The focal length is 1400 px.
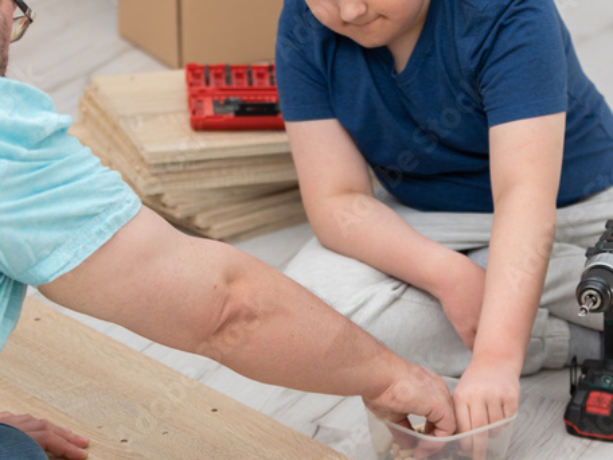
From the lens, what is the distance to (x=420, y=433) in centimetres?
157

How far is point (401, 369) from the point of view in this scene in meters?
1.49

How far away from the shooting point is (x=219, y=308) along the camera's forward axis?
50.3 inches

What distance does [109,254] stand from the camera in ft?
3.88

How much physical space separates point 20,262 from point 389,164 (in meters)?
0.80

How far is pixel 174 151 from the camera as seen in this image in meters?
2.10

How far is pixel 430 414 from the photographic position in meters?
1.53

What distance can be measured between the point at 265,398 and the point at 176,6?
3.58 feet

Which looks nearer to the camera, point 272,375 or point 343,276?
point 272,375

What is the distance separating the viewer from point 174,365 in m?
1.91

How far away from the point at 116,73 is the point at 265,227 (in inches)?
28.0

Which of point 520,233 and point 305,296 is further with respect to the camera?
point 520,233

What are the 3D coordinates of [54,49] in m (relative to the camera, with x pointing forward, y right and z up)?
(2.90, -0.53, 0.38)

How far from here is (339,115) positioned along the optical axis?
180 centimetres

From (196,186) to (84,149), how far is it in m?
0.95

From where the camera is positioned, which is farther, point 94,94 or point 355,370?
point 94,94

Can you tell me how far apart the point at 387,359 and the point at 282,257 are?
716 millimetres

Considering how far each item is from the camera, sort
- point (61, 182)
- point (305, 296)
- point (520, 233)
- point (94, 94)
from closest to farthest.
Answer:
point (61, 182)
point (305, 296)
point (520, 233)
point (94, 94)

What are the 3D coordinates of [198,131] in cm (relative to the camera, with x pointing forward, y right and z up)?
(217, -17, 15)

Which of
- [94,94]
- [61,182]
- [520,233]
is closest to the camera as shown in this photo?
[61,182]

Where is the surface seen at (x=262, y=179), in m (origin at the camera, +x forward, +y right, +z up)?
(2.18, -0.07, 0.08)

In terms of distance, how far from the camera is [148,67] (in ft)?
9.29

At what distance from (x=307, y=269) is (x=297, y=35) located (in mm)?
307
